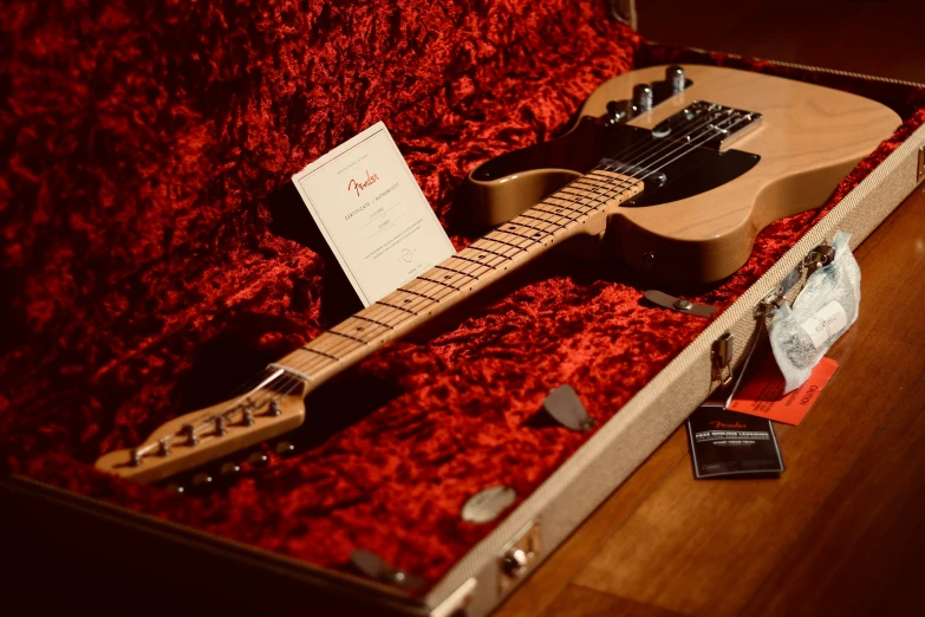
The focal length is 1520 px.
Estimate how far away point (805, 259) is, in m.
1.521
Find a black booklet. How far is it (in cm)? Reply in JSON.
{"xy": [731, 443], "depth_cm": 148.2}
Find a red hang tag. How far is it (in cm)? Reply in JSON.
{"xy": [773, 389], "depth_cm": 154.0}
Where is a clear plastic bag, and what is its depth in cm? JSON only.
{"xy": [816, 315], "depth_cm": 154.6}
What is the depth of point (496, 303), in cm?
165.0
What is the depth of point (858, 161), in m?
1.687
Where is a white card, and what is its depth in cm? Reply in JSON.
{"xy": [372, 214], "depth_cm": 160.6}
